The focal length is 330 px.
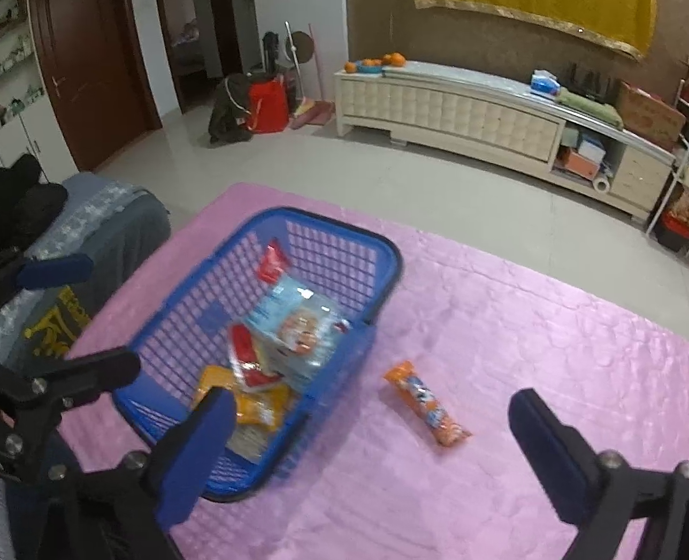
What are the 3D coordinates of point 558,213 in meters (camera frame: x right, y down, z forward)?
(0.899, -0.294, 1.153)

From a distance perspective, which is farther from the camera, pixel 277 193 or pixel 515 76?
pixel 515 76

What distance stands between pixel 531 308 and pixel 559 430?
0.35 m

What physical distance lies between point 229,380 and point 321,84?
201.9cm

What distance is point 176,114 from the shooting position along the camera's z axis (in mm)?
2387

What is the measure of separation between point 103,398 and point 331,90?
6.650 feet

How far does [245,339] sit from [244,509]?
0.17 metres

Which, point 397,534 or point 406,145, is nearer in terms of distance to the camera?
point 397,534

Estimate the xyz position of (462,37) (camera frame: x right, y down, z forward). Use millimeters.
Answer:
(563, -1249, 1252)

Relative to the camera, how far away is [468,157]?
1456mm

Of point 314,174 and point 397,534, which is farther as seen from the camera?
point 314,174

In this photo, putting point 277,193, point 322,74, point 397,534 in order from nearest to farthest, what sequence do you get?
point 397,534 → point 277,193 → point 322,74

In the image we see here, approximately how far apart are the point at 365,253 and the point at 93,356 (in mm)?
251

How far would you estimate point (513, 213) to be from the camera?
1162 mm

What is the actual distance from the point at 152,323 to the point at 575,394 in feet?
1.46

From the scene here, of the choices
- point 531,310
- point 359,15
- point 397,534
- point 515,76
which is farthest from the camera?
point 359,15

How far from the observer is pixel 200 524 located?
23.1cm

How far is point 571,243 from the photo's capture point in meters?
1.04

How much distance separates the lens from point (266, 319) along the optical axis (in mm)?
275

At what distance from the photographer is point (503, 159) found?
4.312ft

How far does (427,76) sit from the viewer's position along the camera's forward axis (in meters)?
1.22

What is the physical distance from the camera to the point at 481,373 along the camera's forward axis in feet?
1.06

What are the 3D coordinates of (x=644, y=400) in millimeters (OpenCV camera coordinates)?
(373, 148, 258)
